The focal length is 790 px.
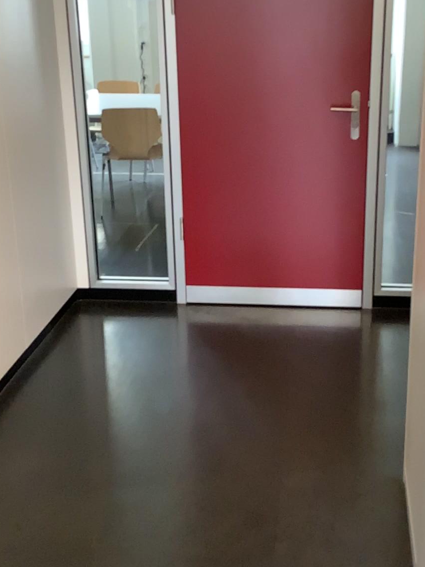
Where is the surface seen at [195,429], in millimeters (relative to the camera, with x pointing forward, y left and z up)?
(3055, 65, -552)

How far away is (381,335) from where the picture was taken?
3859 millimetres

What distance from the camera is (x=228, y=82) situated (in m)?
3.79

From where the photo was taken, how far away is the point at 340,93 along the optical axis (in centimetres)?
375

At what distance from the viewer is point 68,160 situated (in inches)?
158

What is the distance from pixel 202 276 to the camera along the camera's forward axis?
4197 mm

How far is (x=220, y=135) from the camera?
389cm

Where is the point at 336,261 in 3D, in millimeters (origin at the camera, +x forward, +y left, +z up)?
(4074, -644, 114)

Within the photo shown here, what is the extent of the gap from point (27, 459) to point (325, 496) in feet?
3.48

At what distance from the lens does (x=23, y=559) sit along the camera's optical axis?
7.86 feet

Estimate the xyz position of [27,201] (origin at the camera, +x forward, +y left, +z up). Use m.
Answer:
(3.53, 0.82, 0.36)

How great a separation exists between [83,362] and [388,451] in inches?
57.8

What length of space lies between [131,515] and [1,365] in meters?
1.06

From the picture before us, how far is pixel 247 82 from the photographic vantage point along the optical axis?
3.78 m

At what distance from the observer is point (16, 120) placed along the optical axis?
3344 mm
